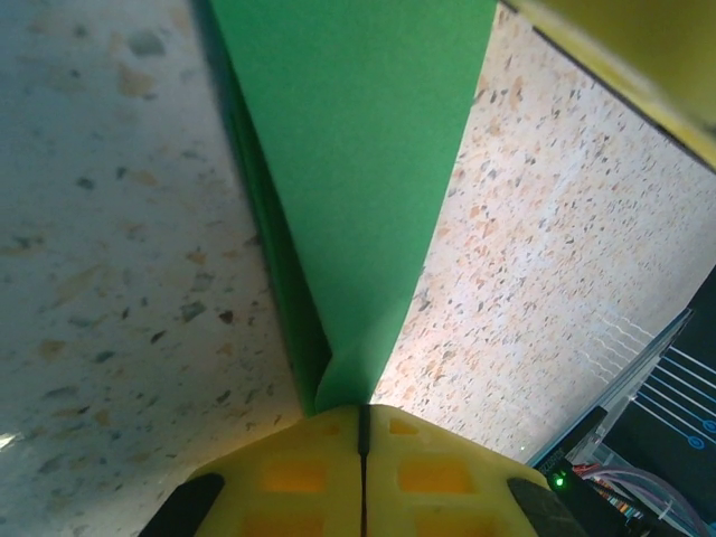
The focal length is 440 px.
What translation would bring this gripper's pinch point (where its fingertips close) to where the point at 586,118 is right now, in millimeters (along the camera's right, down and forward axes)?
(51, -69, 6)

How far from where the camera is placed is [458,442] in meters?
0.072

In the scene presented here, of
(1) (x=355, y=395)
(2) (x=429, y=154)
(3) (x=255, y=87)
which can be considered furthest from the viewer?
(1) (x=355, y=395)

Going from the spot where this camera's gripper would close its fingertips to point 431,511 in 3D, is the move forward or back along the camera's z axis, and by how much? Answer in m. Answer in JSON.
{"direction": "back", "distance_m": 0.036}

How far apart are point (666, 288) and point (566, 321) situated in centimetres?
18.3

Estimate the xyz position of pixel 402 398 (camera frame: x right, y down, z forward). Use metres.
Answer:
(0.012, 0.035, 0.116)

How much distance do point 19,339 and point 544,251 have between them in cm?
12.0

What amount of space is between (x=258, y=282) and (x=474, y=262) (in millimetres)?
57

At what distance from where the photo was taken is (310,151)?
0.177 ft

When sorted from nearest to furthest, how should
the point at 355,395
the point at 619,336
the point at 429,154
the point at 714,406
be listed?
the point at 429,154
the point at 355,395
the point at 619,336
the point at 714,406

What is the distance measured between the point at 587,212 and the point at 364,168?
0.099 metres

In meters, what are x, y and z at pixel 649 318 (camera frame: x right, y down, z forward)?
(0.226, 0.039, 0.335)

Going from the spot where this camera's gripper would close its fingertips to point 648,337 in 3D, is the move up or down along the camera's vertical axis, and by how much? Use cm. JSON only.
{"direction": "down", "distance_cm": 2.9}

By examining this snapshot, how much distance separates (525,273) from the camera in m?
0.124

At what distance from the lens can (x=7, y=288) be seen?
42 mm

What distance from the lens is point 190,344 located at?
60 mm

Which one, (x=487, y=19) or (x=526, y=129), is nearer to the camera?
(x=487, y=19)

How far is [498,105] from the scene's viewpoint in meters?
0.076

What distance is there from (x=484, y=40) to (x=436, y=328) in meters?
0.065

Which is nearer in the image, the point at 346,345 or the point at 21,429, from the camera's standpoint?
the point at 21,429

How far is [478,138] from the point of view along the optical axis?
7.7 centimetres

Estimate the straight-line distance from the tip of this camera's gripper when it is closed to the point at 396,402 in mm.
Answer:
23

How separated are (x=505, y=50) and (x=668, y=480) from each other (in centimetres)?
77.7

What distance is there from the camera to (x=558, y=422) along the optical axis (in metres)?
0.312

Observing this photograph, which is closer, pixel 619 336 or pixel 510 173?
pixel 510 173

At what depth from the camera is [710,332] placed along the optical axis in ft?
1.700

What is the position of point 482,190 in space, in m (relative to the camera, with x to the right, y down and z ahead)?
(0.025, -0.016, 0.087)
